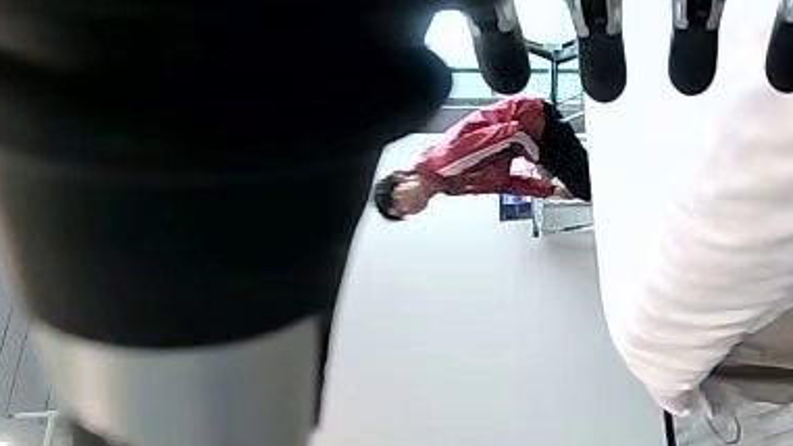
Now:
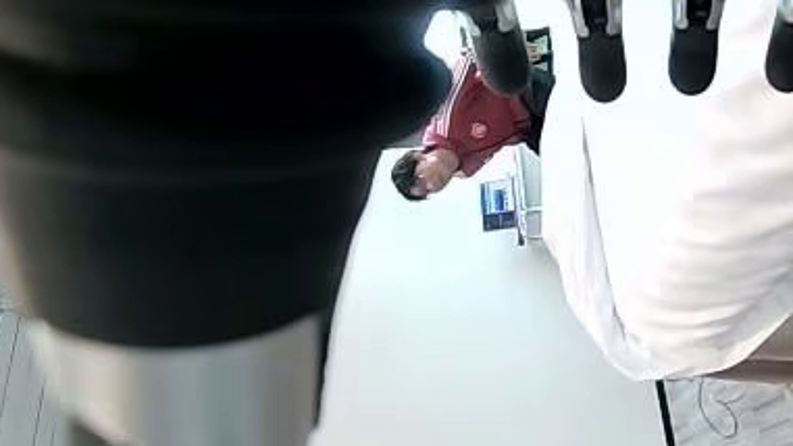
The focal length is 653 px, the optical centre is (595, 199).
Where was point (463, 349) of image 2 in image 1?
[470, 336]
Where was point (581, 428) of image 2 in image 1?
[583, 423]
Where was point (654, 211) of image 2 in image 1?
[674, 209]
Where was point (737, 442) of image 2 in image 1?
out of view
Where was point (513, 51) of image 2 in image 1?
on the gripper
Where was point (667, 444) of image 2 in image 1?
out of view
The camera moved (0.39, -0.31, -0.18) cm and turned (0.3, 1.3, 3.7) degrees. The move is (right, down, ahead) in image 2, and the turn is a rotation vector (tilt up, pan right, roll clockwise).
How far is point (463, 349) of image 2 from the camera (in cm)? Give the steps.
Same point in image 1: (470, 336)
Lens distortion: small
With the camera's turn undone = (470, 336) rotated by (-0.3, -1.3, -3.7) degrees = (464, 349)
Shift in x = 464 − 463 = 1 px, too small to triangulate
Depth ≈ 255.7 cm
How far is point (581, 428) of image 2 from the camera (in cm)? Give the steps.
Same point in image 1: (583, 423)
Lens distortion: small
With the camera's turn undone = (583, 423) rotated by (-0.3, -1.3, -3.7) degrees = (583, 428)
Shift in x = 583 − 581 = 2 px, too small to triangulate
Depth ≈ 250.1 cm
